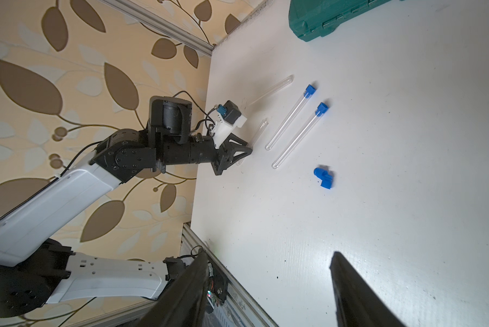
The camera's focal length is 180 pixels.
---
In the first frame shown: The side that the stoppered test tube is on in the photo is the right.
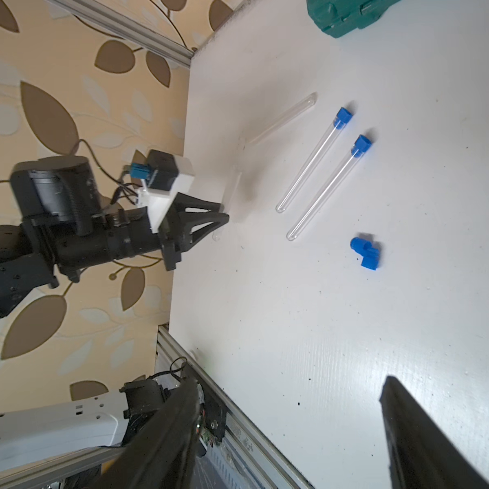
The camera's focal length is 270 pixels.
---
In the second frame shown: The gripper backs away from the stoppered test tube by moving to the left.
